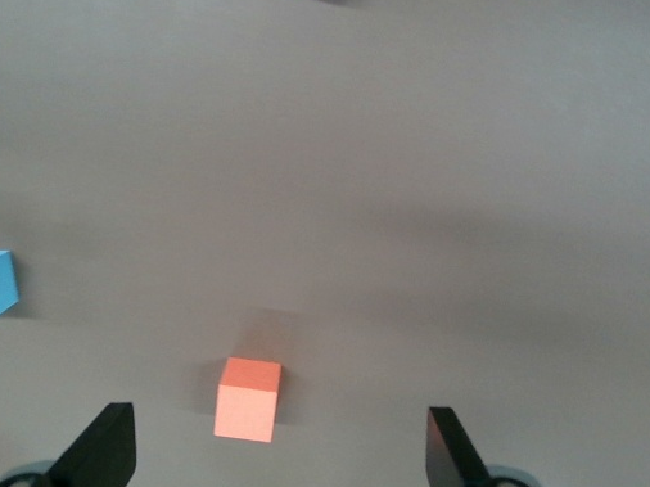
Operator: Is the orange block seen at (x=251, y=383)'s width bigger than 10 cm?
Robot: nope
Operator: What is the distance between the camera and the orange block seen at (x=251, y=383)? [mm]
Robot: 529 mm
